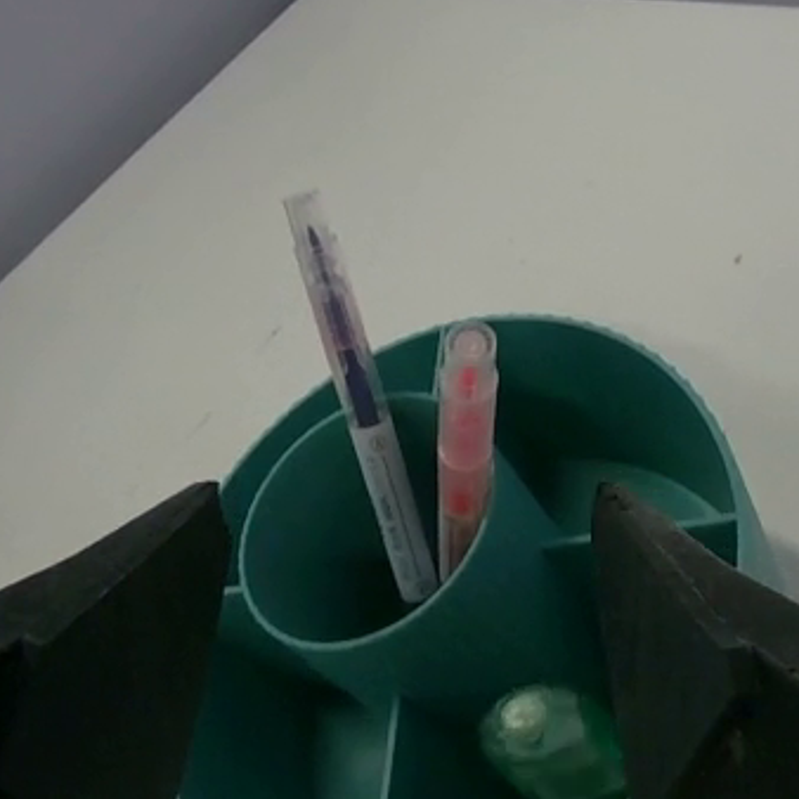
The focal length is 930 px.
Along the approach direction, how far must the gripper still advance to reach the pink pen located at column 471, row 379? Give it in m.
Around 0.017 meters.
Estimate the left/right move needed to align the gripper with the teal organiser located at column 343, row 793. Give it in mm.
22 millimeters to the left.
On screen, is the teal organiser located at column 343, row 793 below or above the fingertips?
Below.
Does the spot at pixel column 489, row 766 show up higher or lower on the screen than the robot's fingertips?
Lower.
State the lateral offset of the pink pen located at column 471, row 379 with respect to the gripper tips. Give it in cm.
1.1 centimeters to the right.
